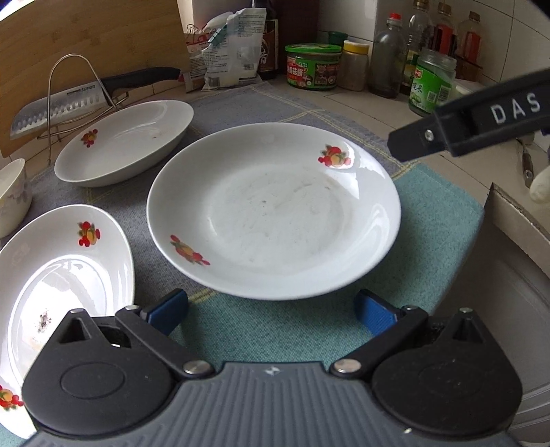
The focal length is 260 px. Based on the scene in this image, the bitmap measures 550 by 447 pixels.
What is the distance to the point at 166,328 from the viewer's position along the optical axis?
110 millimetres

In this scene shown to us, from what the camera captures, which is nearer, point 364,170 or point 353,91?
point 364,170

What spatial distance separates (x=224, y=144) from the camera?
0.749 feet

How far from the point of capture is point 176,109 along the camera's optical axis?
29.4 cm

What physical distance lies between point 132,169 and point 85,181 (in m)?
0.05

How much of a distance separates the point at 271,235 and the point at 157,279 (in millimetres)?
86

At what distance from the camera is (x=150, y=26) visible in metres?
0.29

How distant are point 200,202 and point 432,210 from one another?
0.682ft

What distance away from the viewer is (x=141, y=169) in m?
0.22

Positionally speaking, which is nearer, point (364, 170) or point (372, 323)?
point (372, 323)

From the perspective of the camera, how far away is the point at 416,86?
1.142ft

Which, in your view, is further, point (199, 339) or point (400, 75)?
point (400, 75)

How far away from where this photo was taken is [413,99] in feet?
1.20

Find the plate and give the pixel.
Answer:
(275, 213)

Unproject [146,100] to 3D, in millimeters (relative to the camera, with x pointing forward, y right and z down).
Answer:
(413, -246, -249)

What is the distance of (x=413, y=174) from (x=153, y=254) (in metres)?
0.26

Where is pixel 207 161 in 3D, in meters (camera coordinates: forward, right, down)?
(0.219, -0.058, -0.060)

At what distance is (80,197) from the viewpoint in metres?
0.23
